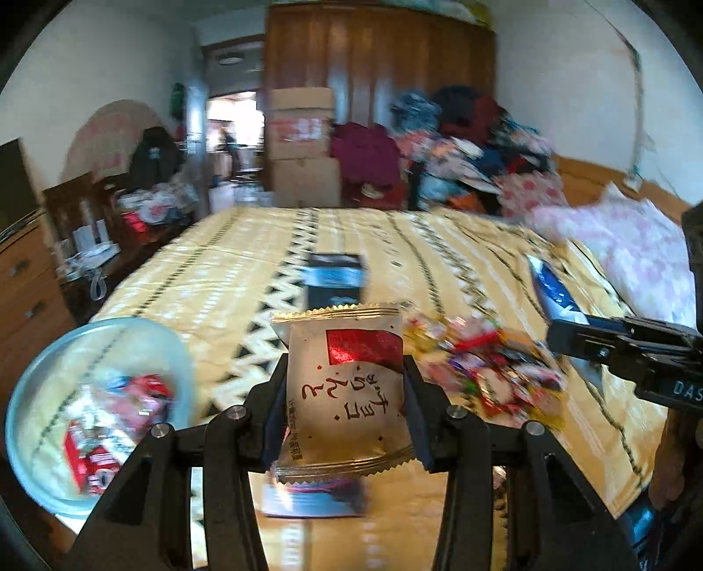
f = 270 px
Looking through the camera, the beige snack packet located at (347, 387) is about 91 millimeters away.
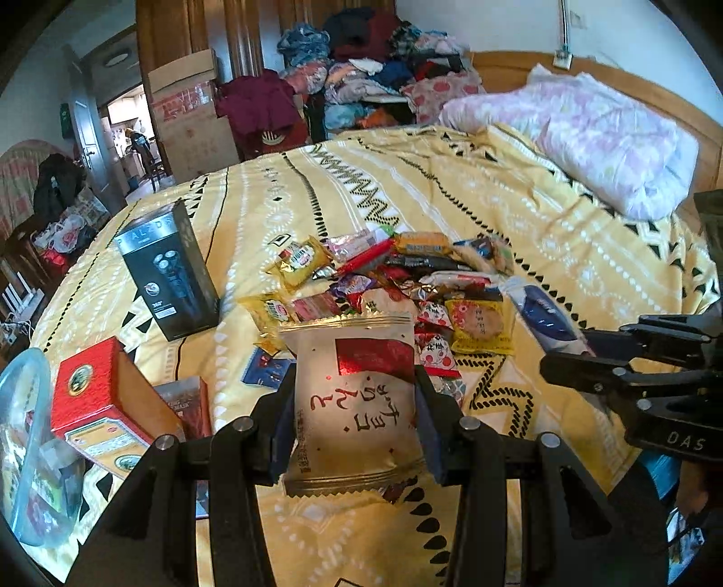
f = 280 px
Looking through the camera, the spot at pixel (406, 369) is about 102 millimeters away.
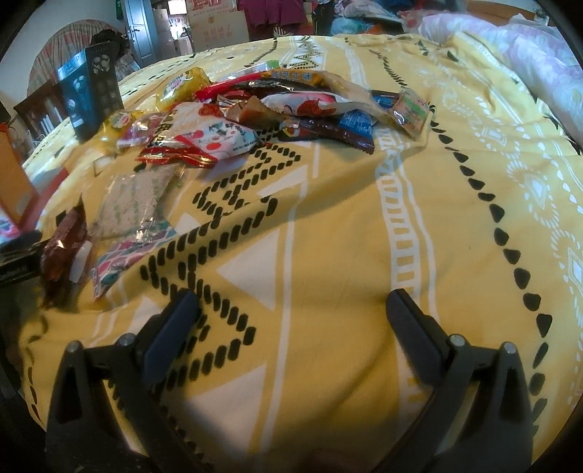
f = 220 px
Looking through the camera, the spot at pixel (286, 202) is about 127 millimeters away.
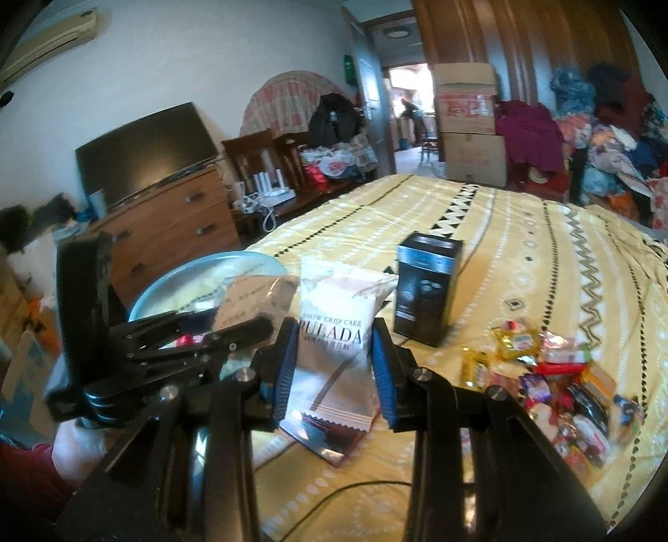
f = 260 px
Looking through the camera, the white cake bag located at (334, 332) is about 115 millimeters away.
